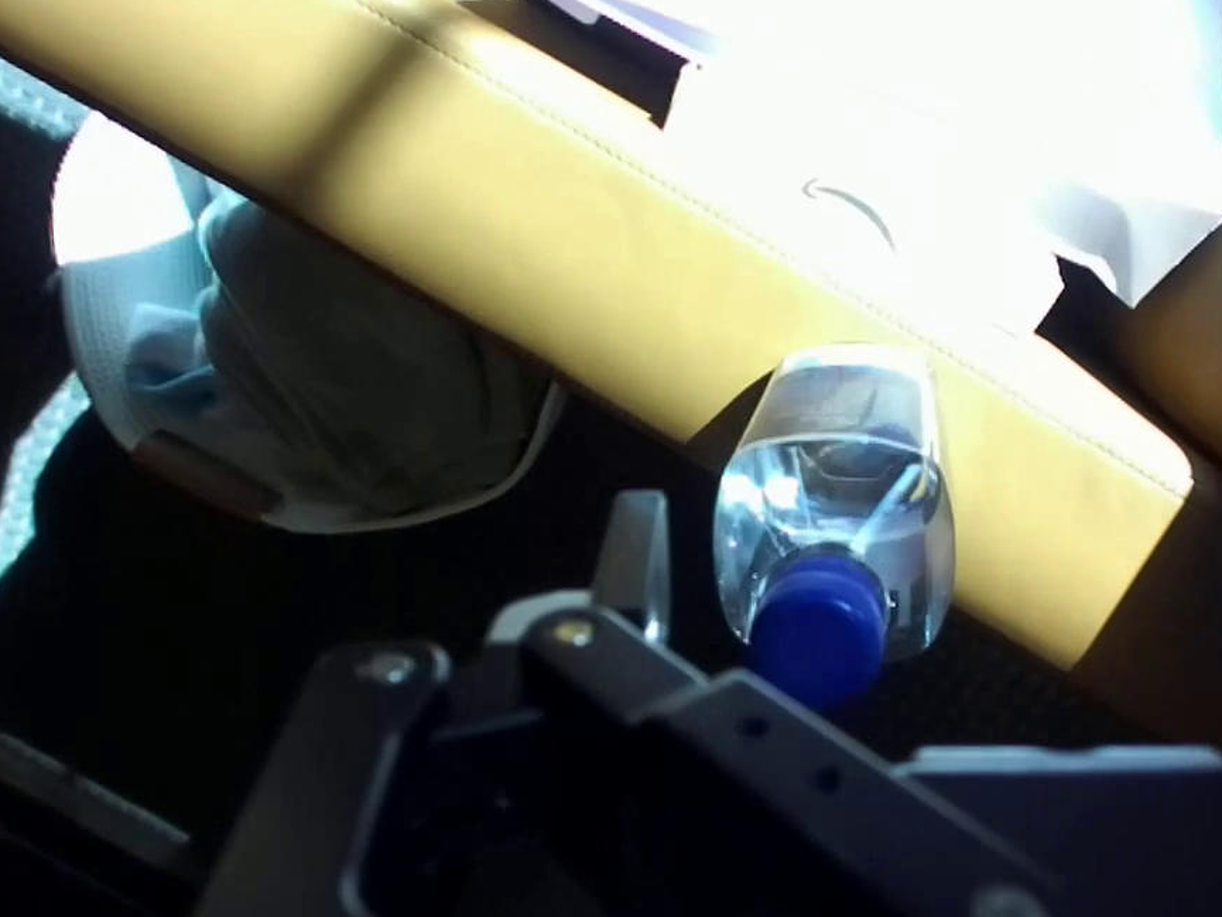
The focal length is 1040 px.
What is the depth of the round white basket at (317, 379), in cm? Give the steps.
True size ≈ 39.2 cm
Opposite edges: (53, 251), (493, 499)
Apparent size = √((493 − 53)² + (499 − 251)²) = 505 px
Depth = focal length × true size ÷ apparent size = 1040 × 39.2 ÷ 505 = 80.7 cm
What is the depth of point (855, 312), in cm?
38.3
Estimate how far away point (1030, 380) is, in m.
0.393
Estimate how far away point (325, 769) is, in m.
0.093
